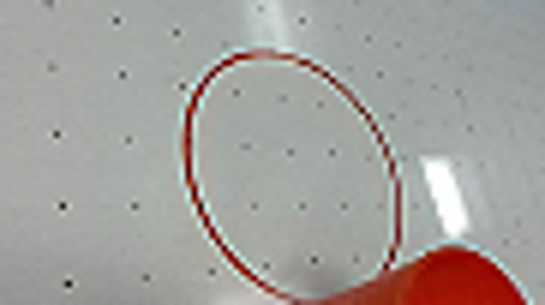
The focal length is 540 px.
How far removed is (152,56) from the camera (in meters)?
0.223

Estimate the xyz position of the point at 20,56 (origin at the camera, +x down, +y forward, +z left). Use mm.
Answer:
(-33, 192, 86)

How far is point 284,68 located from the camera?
10.39 inches

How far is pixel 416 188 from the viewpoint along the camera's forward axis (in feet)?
0.946

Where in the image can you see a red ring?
(290,176)

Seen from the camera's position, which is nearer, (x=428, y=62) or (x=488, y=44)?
(x=428, y=62)

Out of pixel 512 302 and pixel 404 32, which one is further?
pixel 404 32

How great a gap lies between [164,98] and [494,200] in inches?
8.50

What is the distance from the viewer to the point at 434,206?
291 millimetres

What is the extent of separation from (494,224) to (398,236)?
0.087m

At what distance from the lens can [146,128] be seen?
0.209 metres

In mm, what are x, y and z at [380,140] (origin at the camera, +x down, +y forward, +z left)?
(-6, 286, -57)

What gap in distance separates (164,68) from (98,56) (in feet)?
0.086

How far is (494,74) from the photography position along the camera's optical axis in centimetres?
38.9

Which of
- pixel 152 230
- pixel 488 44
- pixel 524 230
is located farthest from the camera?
pixel 488 44

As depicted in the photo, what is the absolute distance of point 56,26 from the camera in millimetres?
204

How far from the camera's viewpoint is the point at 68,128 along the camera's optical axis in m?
0.192

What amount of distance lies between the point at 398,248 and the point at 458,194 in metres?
0.068
